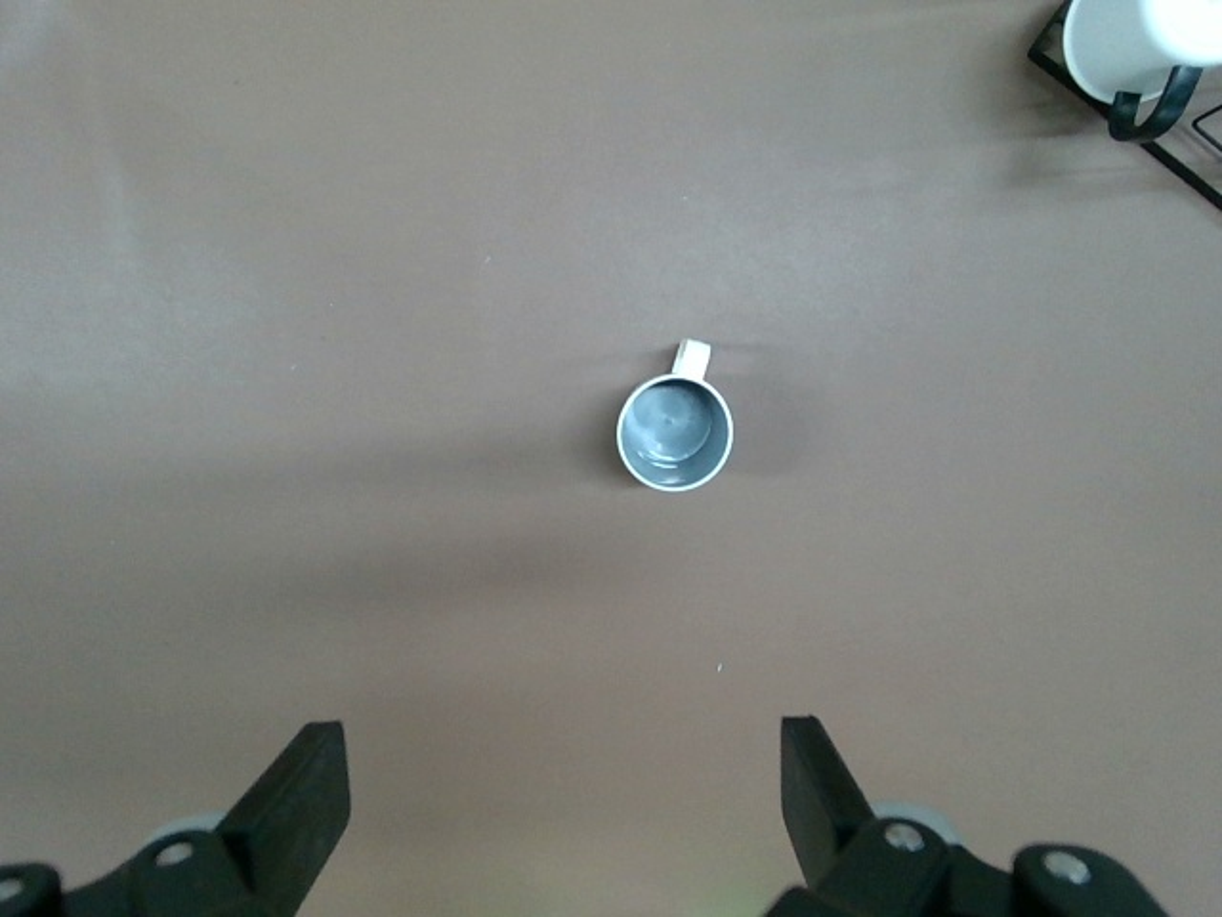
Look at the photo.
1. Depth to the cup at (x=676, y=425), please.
60.2cm
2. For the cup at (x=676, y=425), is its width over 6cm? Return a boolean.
true
